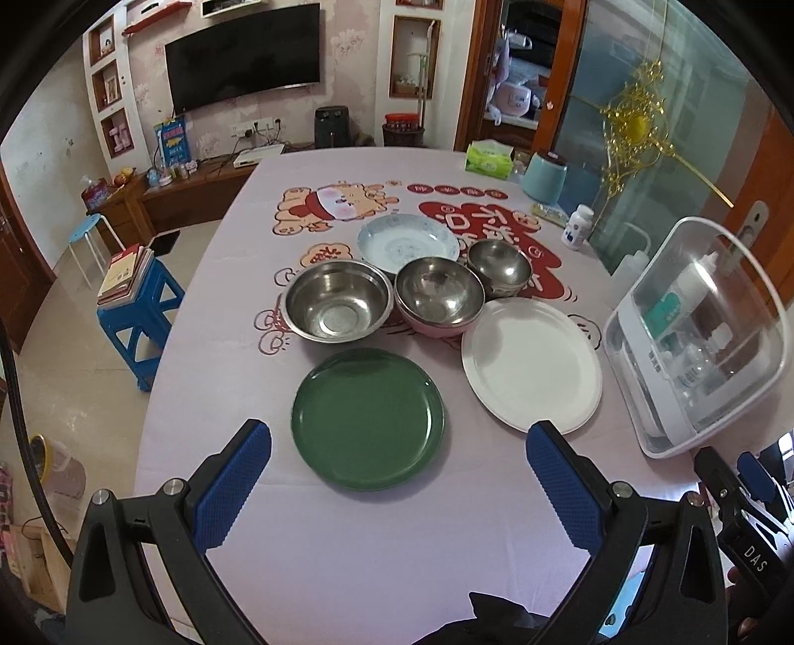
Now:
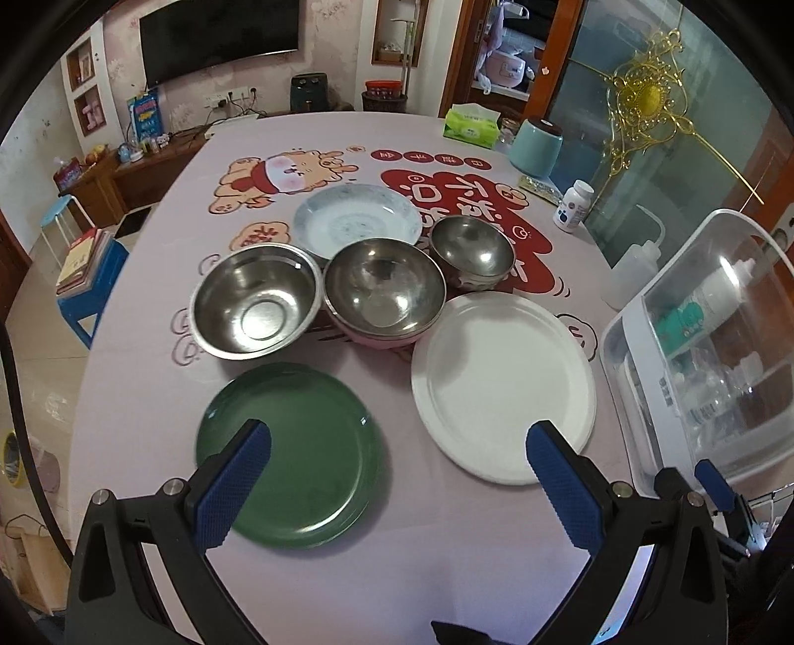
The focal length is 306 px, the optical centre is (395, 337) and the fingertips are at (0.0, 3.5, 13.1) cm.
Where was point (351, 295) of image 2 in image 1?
[414, 299]
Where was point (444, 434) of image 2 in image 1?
[491, 400]
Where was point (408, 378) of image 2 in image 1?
[459, 360]
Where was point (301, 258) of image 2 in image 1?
[373, 272]
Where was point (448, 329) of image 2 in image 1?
[485, 325]
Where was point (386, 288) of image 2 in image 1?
[440, 294]
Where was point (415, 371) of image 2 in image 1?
[464, 354]
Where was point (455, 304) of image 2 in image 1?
[489, 306]
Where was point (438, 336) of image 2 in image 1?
[478, 329]
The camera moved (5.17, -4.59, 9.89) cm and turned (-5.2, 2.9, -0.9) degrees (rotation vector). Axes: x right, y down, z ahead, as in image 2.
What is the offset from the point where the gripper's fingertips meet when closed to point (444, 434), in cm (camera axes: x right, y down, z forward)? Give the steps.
Same point in image 1: (491, 400)
Lens distortion: small
Corrected for the turn = (491, 400) rotated by (5.2, -2.9, 0.9) degrees = (472, 372)
Parallax in y = 372 - 434 = -62 px
Pixels from centre = 372 - 337 = 35 px
Depth = (focal length · move down - pixels from centre · move ahead) / parallax = (306 · (-4.59) - 35 · 9.89) / (-62) = (-1404.54 - 346.15) / (-62) = -1750.69 / (-62) = 28.2 cm
Right of the camera ≈ 4.7 cm
Down from the camera ≈ 9.4 cm
From the fingertips = (right, down, depth) - fingertips = (4.7, 9.4, 28.2) - (0.0, 3.5, 13.1) = (4.7, 5.9, 15.1) cm
Is that point where the fingertips would close? no
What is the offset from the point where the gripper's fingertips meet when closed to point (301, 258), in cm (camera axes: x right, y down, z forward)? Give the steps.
Same point in image 1: (373, 272)
Lens distortion: too large to triangulate
Depth ≈ 32.1 cm
Right of the camera ≈ -10.4 cm
Down from the camera ≈ -8.7 cm
From the fingertips = (right, down, depth) - fingertips = (-10.4, -8.7, 32.1) - (0.0, 3.5, 13.1) = (-10.4, -12.2, 19.0) cm
Is that point where the fingertips would close? no
